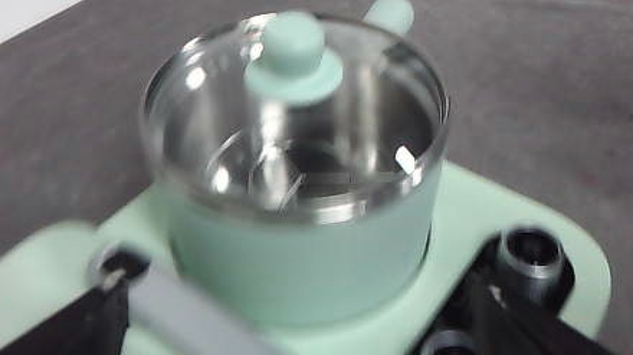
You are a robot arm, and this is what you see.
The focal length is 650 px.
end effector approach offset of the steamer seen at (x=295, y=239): 150 mm
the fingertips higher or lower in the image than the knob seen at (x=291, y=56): lower
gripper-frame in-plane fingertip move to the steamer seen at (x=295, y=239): 2 mm left and 73 mm down
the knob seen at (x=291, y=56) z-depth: 304 mm
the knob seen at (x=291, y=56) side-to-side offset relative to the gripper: 4 mm left
